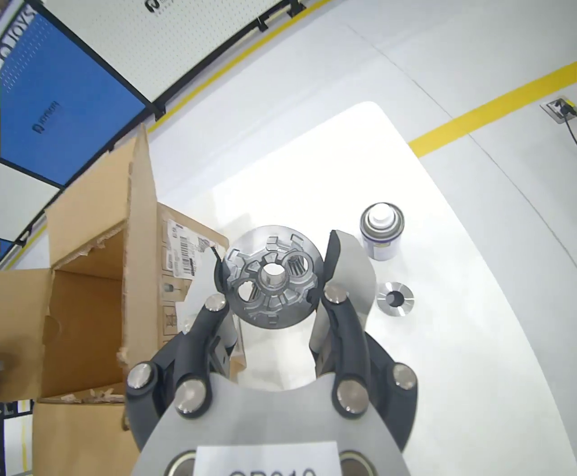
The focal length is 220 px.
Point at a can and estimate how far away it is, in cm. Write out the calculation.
Location: (381, 220)
Endpoints: (360, 231), (402, 231)
Apparent span = 402 - 360 = 42 px
Actual span ≈ 4.2 cm
Depth = focal length * actual span / apparent span = 220 * 4.2 / 42 = 22.0 cm
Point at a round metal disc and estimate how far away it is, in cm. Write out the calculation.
Location: (395, 299)
Endpoints: (395, 282), (395, 316)
Apparent span = 316 - 282 = 34 px
Actual span ≈ 3.6 cm
Depth = focal length * actual span / apparent span = 220 * 3.6 / 34 = 23.3 cm
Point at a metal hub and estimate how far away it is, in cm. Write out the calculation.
Location: (273, 301)
Endpoints: (272, 225), (272, 328)
Apparent span = 328 - 225 = 103 px
Actual span ≈ 5.3 cm
Depth = focal length * actual span / apparent span = 220 * 5.3 / 103 = 11.3 cm
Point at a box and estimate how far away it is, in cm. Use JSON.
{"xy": [93, 311], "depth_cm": 43.9}
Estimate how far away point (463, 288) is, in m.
0.26
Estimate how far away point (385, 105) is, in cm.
108.5
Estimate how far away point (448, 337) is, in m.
0.25
